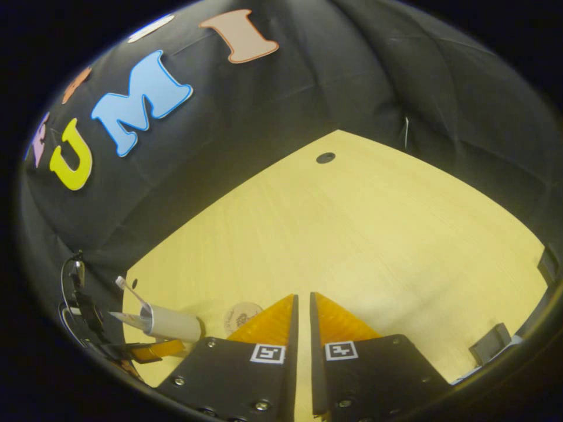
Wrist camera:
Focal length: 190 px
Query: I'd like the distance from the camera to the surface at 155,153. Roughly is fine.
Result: Its depth is about 19 in.
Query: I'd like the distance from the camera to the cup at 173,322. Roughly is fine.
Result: Its depth is about 9 in.
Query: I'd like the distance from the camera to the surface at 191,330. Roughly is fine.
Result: Its depth is about 10 in.
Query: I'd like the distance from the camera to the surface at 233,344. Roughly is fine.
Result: Its depth is about 3 in.
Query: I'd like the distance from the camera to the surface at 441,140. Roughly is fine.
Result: Its depth is about 15 in.
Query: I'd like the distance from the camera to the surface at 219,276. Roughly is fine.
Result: Its depth is about 15 in.
